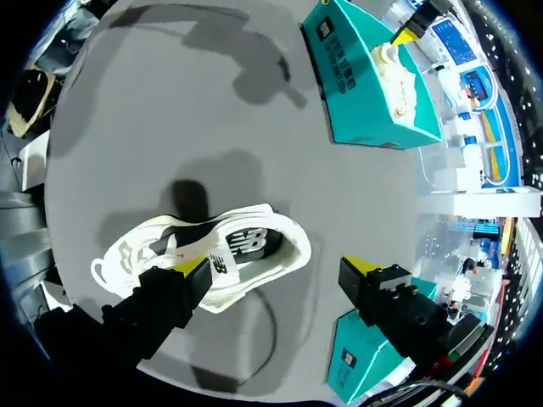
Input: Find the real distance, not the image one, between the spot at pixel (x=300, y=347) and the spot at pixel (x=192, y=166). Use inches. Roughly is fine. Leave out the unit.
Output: 17
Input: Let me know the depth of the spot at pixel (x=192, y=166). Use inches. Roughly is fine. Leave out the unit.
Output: 9
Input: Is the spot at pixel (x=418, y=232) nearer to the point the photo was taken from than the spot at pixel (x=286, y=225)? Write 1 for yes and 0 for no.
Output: 0
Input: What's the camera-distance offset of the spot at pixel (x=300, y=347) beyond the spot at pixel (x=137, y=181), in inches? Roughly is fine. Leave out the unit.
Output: 4
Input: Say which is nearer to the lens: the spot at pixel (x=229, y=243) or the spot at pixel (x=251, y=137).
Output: spot at pixel (x=229, y=243)
